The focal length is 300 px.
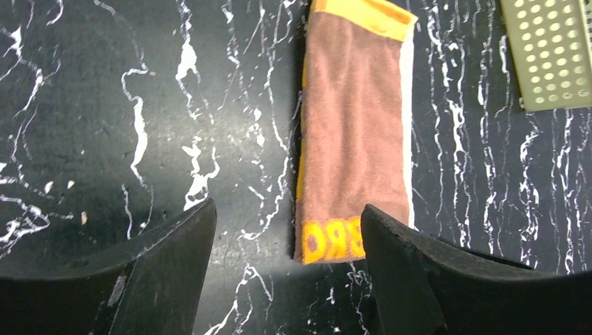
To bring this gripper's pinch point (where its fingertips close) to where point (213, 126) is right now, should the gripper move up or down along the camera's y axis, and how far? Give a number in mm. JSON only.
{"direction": "up", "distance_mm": 53}

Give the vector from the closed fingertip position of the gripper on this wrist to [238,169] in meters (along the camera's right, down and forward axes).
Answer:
(-0.041, -0.020, 0.100)

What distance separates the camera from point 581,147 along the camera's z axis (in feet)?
1.718

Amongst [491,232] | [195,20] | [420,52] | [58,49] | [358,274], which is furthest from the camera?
[491,232]

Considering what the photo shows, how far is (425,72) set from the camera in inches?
13.71

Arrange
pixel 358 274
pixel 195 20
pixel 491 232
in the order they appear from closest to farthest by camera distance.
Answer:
pixel 195 20, pixel 358 274, pixel 491 232

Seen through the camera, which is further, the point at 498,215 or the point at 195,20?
the point at 498,215

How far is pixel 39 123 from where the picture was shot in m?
0.191

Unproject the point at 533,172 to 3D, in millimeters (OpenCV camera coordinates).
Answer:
(369, 3, 454)

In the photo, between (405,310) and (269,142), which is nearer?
(405,310)

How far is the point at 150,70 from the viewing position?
220 millimetres

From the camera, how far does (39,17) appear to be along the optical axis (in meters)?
0.191

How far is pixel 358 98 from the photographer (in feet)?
0.927

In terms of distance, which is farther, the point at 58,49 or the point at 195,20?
the point at 195,20

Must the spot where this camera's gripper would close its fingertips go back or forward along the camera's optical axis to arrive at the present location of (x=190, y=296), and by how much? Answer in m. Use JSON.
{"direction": "back", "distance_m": 0.035}

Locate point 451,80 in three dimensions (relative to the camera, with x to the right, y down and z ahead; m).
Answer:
(0.198, -0.111, 0.369)

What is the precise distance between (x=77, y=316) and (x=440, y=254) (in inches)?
3.40

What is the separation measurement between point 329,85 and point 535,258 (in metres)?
0.445

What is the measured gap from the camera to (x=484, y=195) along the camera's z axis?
1.313 feet

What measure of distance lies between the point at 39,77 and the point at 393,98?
0.287 meters

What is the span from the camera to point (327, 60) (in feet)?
0.856

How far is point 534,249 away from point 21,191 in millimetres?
616

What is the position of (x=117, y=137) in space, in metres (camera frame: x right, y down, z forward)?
(-0.121, -0.023, 0.210)

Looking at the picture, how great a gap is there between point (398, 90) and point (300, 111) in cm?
10.9

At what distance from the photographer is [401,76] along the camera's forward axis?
1.002ft

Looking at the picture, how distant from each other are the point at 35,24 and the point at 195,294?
201 millimetres

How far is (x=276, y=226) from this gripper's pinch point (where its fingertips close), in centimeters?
12.0
